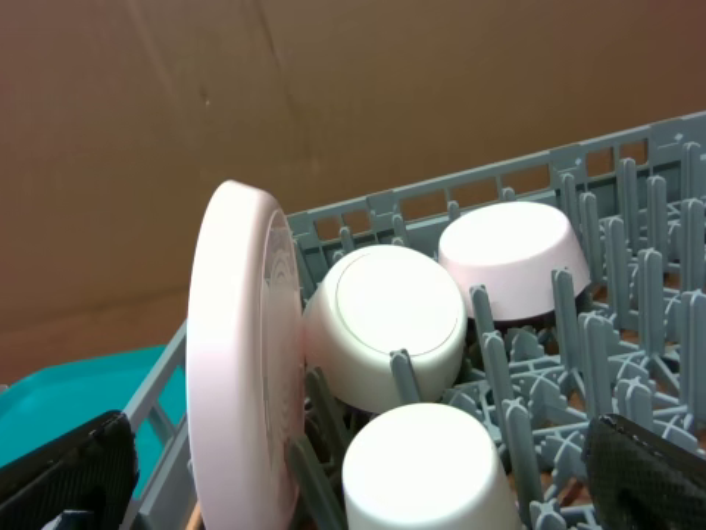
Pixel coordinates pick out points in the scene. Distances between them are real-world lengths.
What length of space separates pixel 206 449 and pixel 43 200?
637 millimetres

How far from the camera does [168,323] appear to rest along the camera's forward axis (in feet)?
2.036

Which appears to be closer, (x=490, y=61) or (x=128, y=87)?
(x=490, y=61)

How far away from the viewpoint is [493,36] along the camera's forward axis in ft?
1.646

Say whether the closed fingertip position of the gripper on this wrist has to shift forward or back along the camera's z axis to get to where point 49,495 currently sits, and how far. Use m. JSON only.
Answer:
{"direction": "back", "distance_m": 0.025}

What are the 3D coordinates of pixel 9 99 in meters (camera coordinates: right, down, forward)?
(-0.436, -0.210, 0.607)

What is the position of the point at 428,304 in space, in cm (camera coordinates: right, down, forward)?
(4.8, 2.5, 30.4)

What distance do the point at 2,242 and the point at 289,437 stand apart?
2.263 feet

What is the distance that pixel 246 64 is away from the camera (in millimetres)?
549

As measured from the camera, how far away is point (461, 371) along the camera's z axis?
12.94 inches

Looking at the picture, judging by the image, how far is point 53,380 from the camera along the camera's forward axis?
551 mm

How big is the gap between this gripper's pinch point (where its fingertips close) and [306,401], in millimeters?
208

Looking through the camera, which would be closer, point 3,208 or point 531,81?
point 531,81

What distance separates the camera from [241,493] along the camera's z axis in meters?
0.181

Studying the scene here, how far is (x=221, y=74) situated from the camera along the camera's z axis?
55.8 centimetres

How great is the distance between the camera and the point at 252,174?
0.609m

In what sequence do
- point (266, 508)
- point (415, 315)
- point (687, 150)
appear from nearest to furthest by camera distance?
1. point (266, 508)
2. point (415, 315)
3. point (687, 150)

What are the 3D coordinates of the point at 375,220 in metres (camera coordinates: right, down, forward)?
(0.024, -0.047, 0.504)

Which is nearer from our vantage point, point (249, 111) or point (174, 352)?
point (174, 352)

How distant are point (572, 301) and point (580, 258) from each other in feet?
0.169

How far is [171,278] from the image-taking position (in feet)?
2.291

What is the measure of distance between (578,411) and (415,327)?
0.112m

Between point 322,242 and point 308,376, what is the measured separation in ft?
0.866

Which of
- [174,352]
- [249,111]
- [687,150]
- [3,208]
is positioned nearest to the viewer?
[174,352]

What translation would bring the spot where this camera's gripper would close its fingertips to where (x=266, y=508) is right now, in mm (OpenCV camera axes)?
(-35, 61, 93)

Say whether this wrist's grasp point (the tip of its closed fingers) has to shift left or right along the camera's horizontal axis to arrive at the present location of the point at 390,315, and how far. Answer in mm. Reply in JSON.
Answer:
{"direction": "right", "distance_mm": 22}

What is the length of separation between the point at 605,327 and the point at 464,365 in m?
0.104
